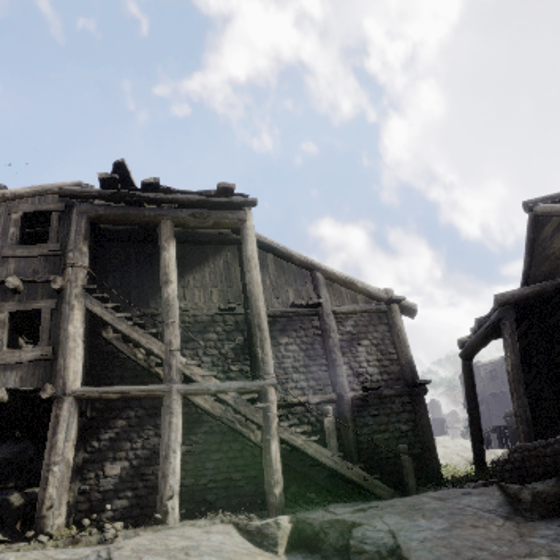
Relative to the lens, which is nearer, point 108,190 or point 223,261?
point 108,190

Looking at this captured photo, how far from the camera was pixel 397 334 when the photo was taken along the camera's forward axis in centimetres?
1642

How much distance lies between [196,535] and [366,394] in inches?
295

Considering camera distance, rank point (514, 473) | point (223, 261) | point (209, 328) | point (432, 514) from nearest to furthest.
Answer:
point (432, 514), point (514, 473), point (209, 328), point (223, 261)

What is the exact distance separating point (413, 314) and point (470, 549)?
947 centimetres

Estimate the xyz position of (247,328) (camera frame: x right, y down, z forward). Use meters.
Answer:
(-0.96, 1.54, 15.77)

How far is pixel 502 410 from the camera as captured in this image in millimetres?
42111

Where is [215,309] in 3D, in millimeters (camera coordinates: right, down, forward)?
(-1930, 947, 15839)

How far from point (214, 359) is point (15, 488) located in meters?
5.75

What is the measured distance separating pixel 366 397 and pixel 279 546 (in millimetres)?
6536

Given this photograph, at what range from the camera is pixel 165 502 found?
1117cm

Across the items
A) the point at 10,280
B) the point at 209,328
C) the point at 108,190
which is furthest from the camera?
the point at 209,328

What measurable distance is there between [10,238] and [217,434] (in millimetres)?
7449

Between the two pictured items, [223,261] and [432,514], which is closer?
[432,514]

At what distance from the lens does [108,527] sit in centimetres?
991

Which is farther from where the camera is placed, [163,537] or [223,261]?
[223,261]

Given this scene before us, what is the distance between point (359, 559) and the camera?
919 centimetres

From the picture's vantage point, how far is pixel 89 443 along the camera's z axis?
44.5 feet

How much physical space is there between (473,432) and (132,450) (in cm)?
1181

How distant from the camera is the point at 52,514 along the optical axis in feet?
35.1

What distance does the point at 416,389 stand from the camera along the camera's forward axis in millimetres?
15609

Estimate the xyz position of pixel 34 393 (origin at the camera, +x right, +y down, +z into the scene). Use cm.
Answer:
(-567, 267, 1222)

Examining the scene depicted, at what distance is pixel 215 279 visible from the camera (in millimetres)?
16353
